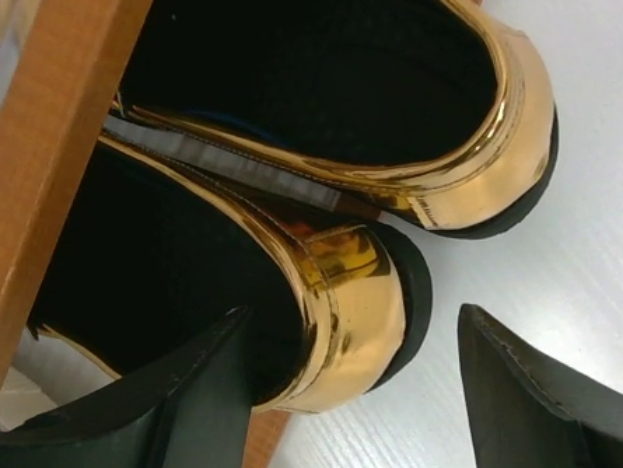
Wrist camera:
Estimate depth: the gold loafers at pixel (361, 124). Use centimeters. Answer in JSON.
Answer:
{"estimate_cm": 19.9}
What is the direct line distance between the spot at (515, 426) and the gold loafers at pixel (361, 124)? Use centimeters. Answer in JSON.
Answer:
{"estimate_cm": 13.2}
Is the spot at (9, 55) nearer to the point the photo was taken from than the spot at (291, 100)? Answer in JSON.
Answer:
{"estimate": false}
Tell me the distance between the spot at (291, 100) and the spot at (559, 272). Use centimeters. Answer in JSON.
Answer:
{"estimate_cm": 13.5}
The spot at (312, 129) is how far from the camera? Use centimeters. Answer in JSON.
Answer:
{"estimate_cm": 20.5}
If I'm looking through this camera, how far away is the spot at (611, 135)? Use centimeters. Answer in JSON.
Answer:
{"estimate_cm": 22.5}
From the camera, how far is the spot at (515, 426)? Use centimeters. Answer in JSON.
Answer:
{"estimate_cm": 9.0}
